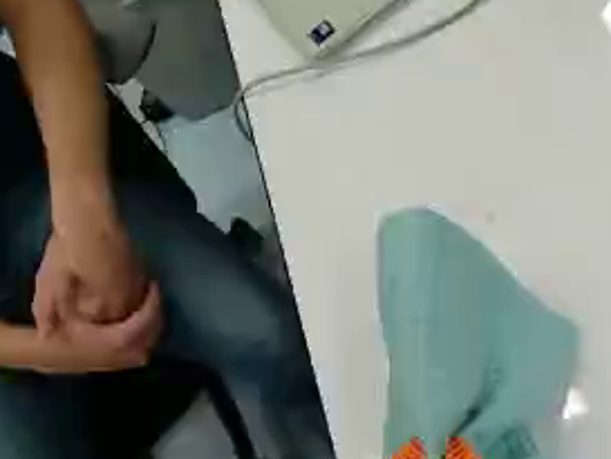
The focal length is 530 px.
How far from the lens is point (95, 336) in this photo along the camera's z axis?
640 millimetres

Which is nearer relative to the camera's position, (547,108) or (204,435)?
(547,108)

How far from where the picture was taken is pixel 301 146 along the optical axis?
442 millimetres

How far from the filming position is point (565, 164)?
32.8 cm

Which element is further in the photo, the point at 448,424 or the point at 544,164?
the point at 544,164

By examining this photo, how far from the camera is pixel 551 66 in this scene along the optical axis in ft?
1.218

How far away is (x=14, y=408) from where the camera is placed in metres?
0.693

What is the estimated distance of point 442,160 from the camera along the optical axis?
0.374 m

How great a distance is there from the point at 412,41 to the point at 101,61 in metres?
0.436

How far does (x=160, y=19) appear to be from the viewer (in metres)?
1.601

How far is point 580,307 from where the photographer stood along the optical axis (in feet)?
0.904

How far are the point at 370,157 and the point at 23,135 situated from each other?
56.9 centimetres

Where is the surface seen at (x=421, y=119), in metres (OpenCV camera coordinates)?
(0.083, -0.076, 0.400)

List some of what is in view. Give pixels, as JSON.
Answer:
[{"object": "green towel", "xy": [477, 350]}]

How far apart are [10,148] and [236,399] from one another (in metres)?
0.704

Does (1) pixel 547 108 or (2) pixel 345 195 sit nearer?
(1) pixel 547 108

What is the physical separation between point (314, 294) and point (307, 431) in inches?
34.33

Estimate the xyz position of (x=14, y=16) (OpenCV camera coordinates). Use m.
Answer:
(-0.293, -0.209, 0.707)
